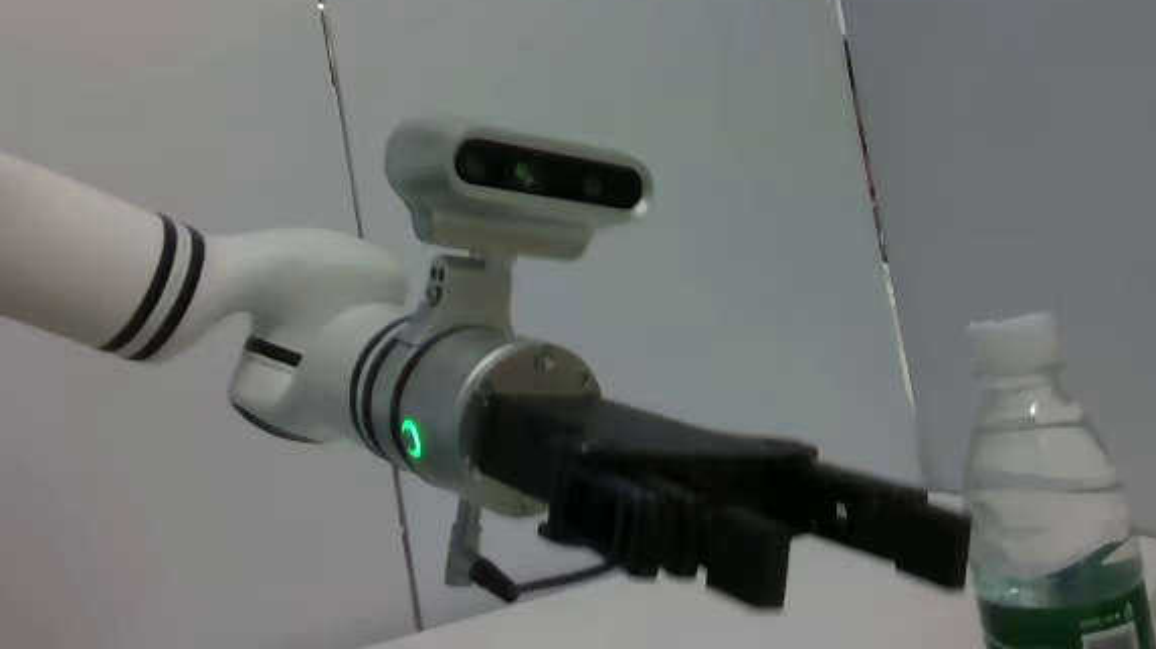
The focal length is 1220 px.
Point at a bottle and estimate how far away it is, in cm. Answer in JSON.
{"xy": [1041, 508], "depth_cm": 43.3}
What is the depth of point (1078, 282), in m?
0.786
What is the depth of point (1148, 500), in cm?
75.9
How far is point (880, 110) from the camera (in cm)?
96.1
